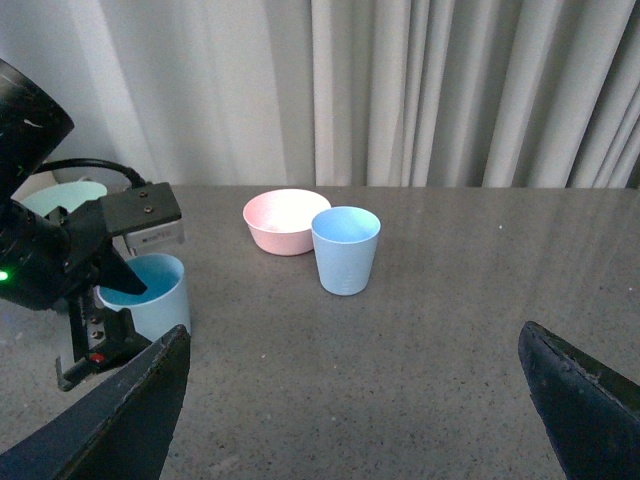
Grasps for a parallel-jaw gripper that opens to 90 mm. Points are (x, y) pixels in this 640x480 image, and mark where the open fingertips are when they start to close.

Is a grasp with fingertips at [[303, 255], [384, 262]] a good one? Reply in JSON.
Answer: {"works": true}

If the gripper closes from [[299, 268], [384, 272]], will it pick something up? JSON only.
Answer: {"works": false, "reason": "slips"}

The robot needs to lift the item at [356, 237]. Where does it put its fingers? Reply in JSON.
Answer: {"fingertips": [[305, 243], [384, 245]]}

